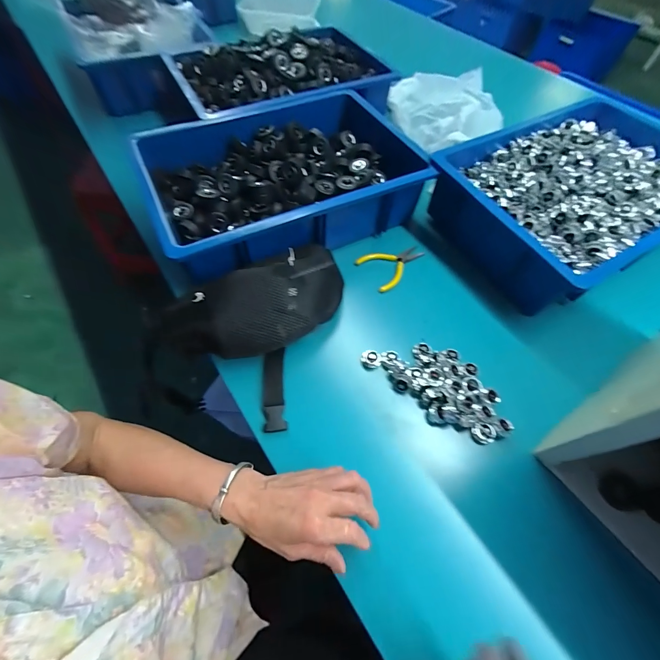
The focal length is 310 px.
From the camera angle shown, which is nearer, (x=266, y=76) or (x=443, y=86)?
(x=266, y=76)

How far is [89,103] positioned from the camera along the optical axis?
2.448 feet

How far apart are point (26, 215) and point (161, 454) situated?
5.998ft

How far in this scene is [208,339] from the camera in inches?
16.08

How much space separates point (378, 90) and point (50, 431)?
2.743ft

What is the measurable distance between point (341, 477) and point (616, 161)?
25.70 inches

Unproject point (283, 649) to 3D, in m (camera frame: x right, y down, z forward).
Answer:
(-0.054, 0.375, 0.368)

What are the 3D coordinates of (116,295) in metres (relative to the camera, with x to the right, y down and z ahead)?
(-1.238, -0.201, 1.817)

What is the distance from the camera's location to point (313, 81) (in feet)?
2.059

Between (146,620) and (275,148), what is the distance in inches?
25.71

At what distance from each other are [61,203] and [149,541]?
171.0 cm

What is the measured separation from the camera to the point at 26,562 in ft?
0.571

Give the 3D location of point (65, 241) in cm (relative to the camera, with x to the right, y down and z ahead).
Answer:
(-133.7, -44.6, 158.6)

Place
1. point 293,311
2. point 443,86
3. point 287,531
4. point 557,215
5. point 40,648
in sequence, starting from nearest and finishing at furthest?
point 40,648
point 287,531
point 293,311
point 557,215
point 443,86

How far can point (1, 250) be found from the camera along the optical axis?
1.443 meters

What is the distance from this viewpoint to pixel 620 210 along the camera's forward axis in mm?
494

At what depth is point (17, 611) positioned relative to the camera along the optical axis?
0.164 meters

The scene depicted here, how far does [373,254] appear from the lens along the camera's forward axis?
0.552 meters

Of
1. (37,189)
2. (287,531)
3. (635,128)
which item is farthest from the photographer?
(37,189)

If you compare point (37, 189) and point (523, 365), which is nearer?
point (523, 365)

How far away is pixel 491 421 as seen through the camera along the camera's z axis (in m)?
0.401

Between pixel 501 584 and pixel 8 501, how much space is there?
42.7cm

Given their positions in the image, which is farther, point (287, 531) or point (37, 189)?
point (37, 189)
